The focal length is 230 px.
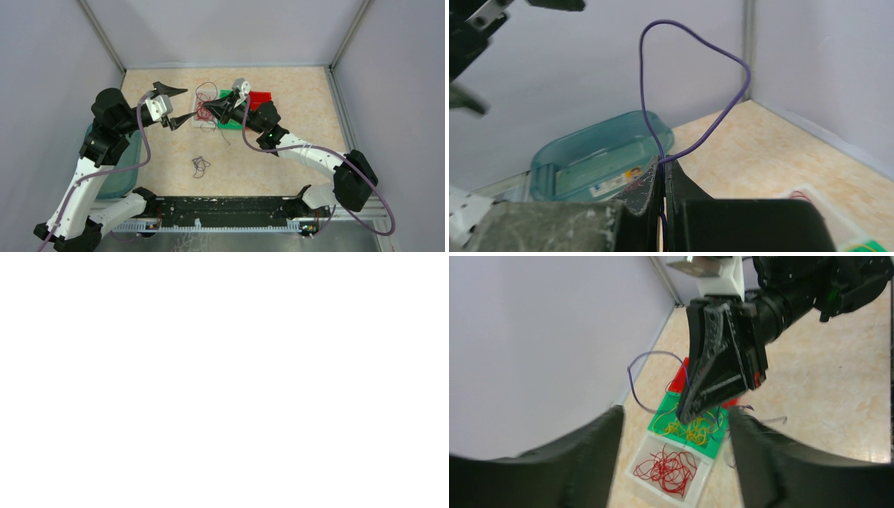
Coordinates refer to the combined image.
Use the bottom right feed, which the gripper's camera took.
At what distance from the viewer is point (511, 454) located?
0.571 m

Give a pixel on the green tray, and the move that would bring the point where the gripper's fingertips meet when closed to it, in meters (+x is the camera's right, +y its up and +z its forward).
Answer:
(661, 414), offset (-0.036, -0.065, 0.456)

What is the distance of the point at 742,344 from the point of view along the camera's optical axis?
0.216 m

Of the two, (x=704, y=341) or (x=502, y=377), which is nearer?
(x=704, y=341)

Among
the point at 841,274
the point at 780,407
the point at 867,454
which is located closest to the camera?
the point at 841,274

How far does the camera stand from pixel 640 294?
0.878 meters

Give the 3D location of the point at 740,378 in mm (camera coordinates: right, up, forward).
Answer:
(68, 4, 235)

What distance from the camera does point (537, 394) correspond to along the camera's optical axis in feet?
1.994

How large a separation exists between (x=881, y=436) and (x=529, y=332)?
815mm

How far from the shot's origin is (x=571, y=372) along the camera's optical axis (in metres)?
0.679

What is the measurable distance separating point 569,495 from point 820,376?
0.599 meters

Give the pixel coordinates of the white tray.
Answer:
(631, 469)

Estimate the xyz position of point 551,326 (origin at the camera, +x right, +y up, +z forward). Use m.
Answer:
(-0.343, 0.154, 0.624)

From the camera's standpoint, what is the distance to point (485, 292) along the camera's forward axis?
1.652ft

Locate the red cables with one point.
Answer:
[667,469]

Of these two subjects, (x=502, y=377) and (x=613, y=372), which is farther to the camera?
(x=613, y=372)

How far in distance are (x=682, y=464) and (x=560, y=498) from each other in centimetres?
53.0

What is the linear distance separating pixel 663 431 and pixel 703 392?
35.6cm

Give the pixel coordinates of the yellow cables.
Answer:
(688, 431)

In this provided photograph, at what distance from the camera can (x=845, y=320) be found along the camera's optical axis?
23.03 inches

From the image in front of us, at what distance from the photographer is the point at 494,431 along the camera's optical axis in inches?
21.19
